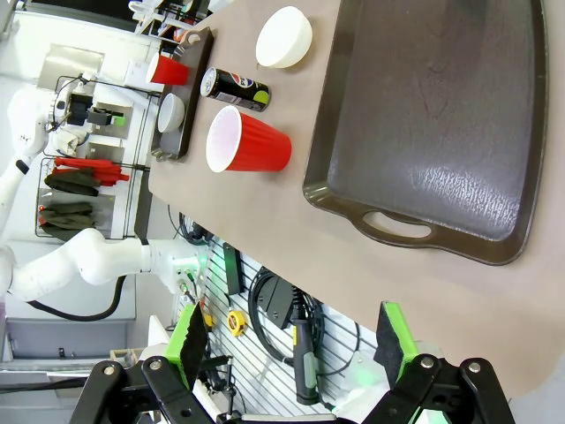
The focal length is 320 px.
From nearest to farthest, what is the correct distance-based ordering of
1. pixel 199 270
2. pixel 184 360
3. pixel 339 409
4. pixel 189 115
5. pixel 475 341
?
pixel 184 360
pixel 475 341
pixel 339 409
pixel 189 115
pixel 199 270

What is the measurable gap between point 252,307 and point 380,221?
0.502 meters

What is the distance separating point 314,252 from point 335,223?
5.3 centimetres

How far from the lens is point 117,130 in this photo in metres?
3.653

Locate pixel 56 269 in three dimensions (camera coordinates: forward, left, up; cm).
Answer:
(72.5, 62.7, -14.0)

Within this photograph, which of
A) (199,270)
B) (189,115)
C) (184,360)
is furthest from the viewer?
(199,270)

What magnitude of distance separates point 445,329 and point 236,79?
0.478 meters

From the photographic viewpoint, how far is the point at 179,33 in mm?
2853

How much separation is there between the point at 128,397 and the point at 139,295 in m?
4.892

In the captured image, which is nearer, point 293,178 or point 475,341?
point 475,341

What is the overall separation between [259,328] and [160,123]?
2.110 ft

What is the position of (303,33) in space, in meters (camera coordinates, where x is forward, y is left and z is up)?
(0.432, -0.030, 0.284)

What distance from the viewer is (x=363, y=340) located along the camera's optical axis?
0.540 m

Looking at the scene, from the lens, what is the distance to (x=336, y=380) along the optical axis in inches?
22.52

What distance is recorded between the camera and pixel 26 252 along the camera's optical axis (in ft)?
10.578

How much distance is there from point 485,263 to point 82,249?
3.008 feet

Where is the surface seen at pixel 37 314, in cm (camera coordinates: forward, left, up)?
(343.7, 348.2, -135.5)

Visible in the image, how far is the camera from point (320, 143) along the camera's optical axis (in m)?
0.421

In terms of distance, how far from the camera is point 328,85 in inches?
16.00

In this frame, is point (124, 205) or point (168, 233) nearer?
point (168, 233)

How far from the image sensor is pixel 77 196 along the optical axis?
353.7 cm

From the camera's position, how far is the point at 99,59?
10.720 feet

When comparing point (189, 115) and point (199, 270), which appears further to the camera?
point (199, 270)
